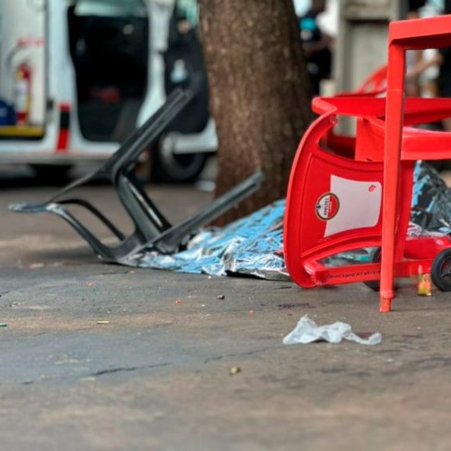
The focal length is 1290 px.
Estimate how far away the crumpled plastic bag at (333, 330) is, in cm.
425.4
